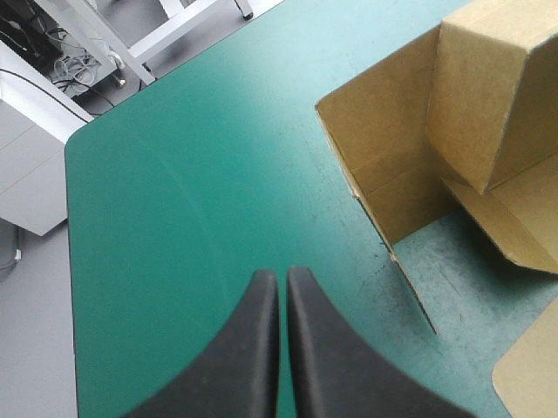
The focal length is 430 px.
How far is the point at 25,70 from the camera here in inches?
66.83

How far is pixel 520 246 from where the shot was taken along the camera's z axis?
329 mm

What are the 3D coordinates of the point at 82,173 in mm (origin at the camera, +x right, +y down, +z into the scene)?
(-293, -21, 658)

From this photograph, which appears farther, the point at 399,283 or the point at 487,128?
the point at 399,283

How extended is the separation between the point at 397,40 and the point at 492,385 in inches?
15.38

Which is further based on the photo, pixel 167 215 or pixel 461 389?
pixel 167 215

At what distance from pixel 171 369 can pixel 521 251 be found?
0.34 meters

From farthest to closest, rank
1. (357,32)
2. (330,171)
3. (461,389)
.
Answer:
1. (357,32)
2. (330,171)
3. (461,389)

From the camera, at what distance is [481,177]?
11.97 inches

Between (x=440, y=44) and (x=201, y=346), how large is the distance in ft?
1.16

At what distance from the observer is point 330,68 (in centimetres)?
55.7

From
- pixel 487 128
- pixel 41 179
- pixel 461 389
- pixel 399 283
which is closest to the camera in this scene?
pixel 487 128

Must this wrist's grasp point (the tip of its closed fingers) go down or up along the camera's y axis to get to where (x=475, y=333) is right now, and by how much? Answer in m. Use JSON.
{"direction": "down", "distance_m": 0.087}

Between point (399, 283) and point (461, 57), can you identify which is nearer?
point (461, 57)

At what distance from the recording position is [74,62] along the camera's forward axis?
2129 mm

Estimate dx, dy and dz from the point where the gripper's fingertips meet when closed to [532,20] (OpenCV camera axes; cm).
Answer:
(13.4, -12.0, 11.0)

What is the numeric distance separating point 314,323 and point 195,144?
52.5 centimetres

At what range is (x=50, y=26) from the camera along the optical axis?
207.5 cm

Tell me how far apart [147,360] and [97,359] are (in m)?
0.07

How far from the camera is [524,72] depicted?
225 mm

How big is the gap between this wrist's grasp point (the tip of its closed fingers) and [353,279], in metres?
0.31

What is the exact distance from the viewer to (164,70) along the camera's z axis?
2.12 meters

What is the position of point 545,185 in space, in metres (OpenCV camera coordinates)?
(0.238, -0.002, 0.384)

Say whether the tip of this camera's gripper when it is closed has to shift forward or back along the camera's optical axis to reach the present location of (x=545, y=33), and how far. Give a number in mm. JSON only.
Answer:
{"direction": "forward", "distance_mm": 94}

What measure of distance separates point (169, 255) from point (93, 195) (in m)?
0.19

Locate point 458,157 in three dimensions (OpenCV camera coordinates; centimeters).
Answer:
(13.5, -2.3, 32.0)

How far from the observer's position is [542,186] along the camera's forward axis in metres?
0.38
